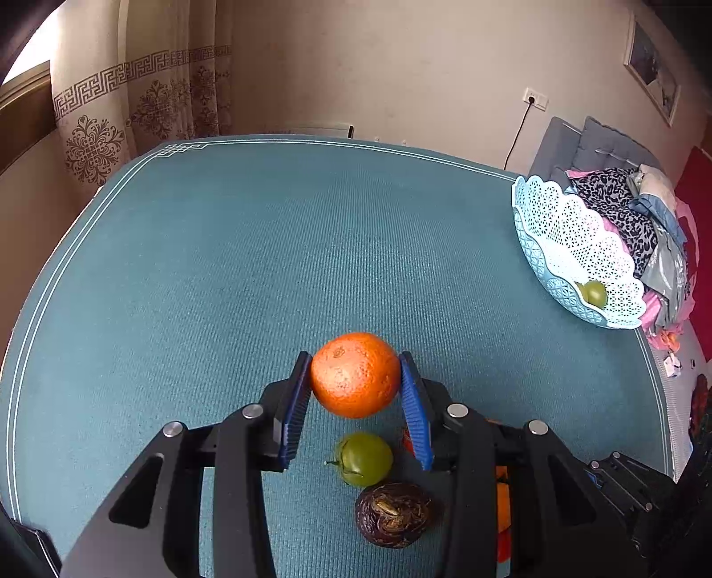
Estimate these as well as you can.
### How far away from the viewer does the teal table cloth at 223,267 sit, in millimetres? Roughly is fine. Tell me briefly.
Roughly 196 millimeters.

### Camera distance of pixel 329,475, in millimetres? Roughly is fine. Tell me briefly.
Pixel 329,475 sits about 123 millimeters away.

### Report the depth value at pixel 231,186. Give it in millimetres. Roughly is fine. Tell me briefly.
Looks like 263 millimeters.

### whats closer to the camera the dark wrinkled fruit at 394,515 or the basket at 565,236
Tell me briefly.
The dark wrinkled fruit, it seems.

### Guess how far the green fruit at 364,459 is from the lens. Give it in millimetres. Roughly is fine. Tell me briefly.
Approximately 111 millimeters.

